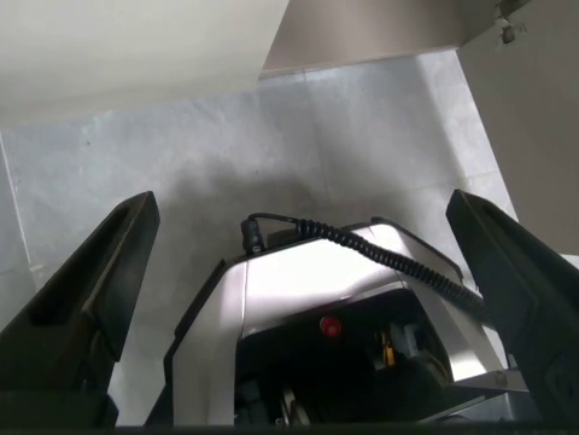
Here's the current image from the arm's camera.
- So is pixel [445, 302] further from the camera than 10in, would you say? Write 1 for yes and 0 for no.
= 1
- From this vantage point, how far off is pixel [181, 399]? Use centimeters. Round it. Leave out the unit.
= 51
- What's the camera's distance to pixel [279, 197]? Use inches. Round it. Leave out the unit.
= 31
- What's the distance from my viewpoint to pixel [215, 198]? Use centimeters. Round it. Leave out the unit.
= 76
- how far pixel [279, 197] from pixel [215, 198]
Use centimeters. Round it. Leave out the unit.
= 13
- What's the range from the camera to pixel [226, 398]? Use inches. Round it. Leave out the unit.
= 20
